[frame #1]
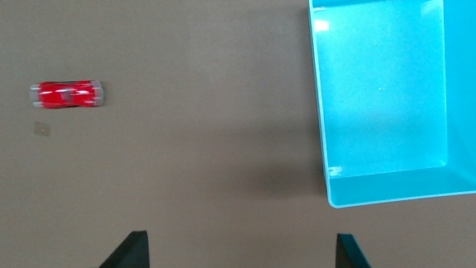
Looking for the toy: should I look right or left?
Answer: Left
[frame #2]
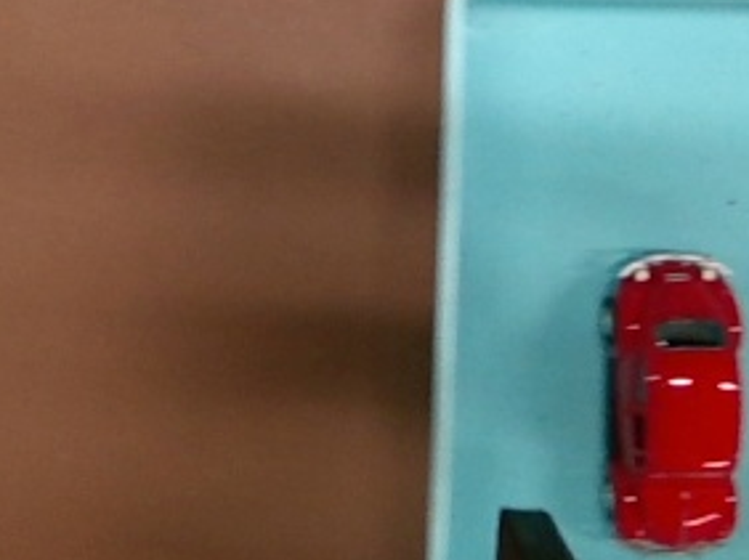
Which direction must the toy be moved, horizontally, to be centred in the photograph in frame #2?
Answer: Left
